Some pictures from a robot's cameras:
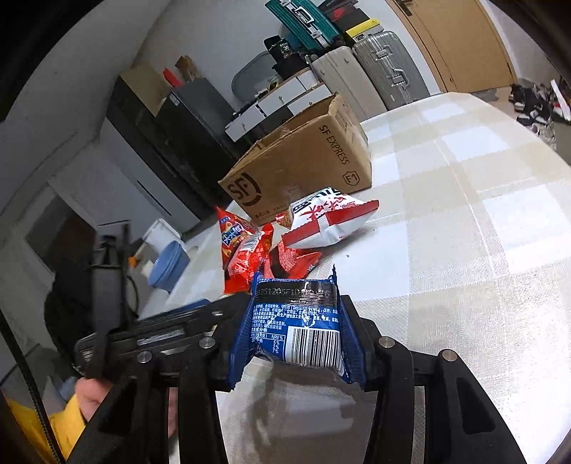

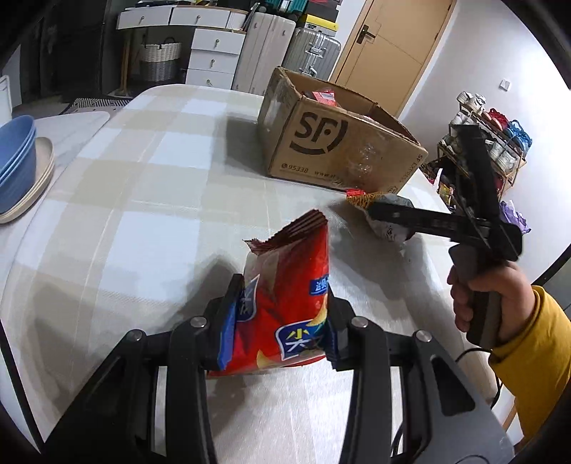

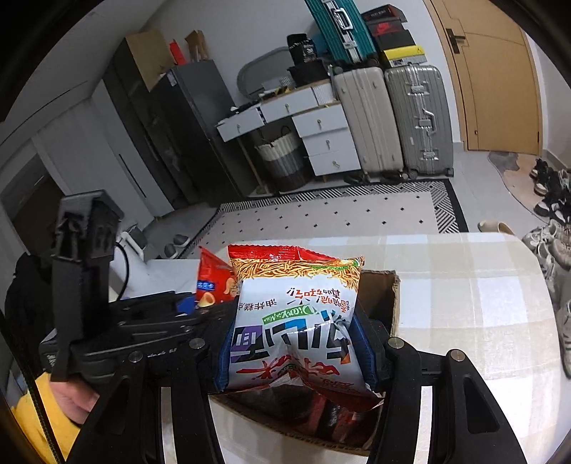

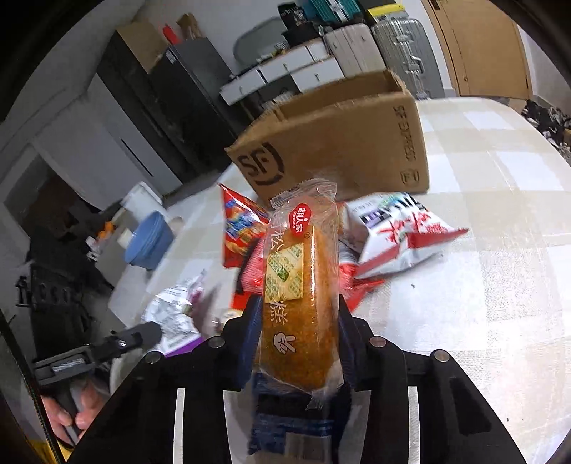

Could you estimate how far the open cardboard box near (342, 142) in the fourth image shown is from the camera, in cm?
roughly 18.1 cm

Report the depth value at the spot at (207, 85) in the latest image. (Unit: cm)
roughly 154.3 cm

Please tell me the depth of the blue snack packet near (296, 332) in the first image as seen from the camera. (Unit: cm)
roughly 9.6 cm

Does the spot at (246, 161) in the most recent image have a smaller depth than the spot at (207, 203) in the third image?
yes

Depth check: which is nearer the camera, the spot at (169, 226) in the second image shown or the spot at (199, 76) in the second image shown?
the spot at (169, 226) in the second image shown

